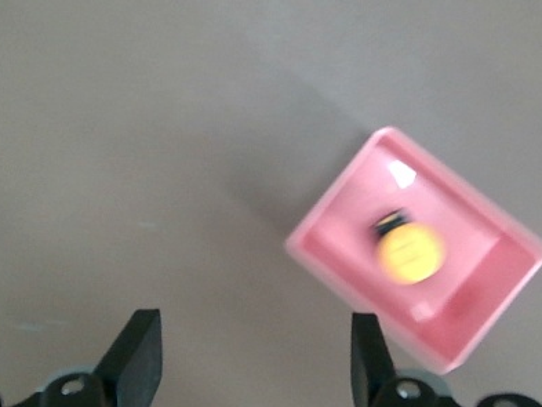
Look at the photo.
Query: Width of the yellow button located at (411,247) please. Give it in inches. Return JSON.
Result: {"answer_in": 1.6}
